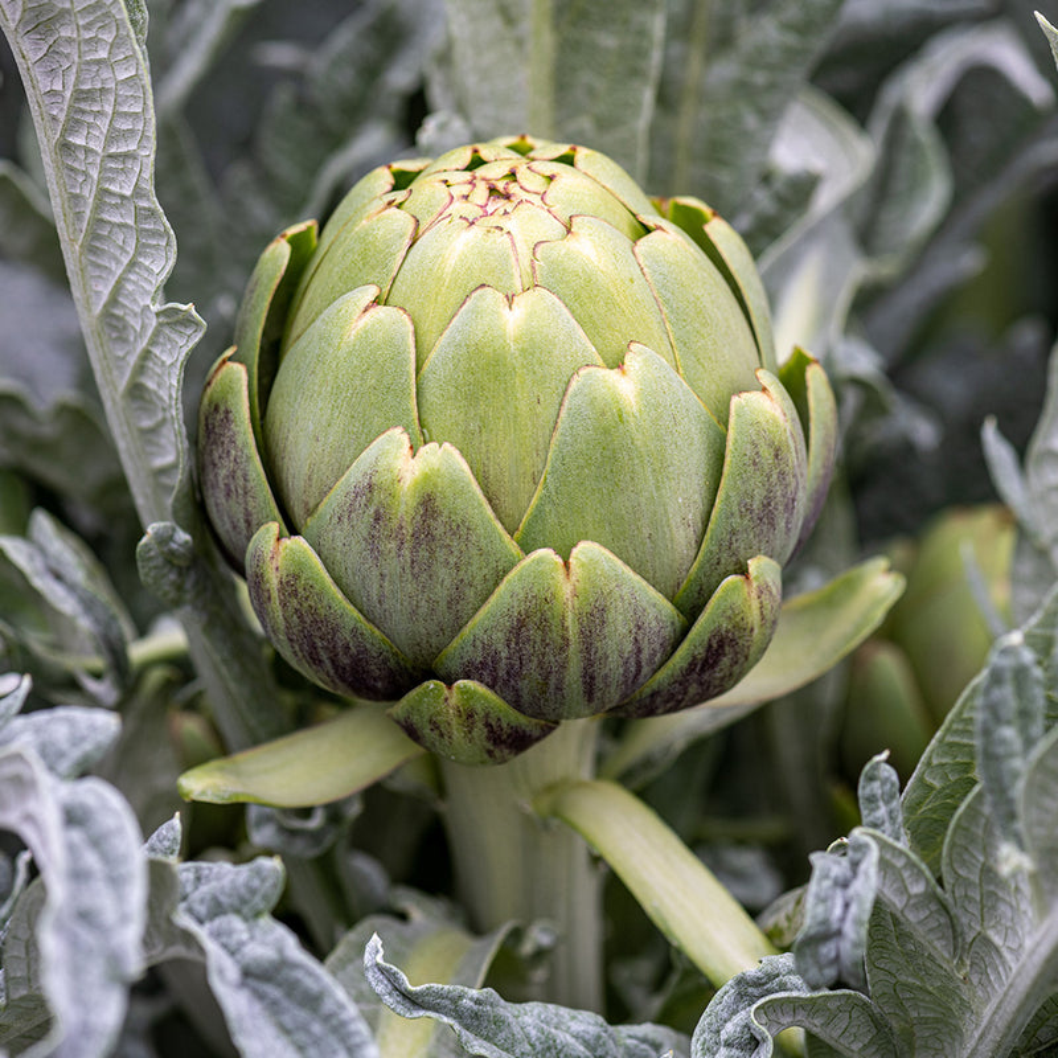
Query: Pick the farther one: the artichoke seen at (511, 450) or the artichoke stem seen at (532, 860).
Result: The artichoke stem
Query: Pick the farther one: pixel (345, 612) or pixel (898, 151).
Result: Pixel (898, 151)
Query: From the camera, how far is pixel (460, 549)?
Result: About 31.2 centimetres
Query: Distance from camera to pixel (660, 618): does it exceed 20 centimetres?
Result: Yes
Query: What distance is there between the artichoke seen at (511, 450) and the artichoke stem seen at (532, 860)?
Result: About 10.0 centimetres
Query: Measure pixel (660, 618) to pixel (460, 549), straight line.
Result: About 3.3 centimetres
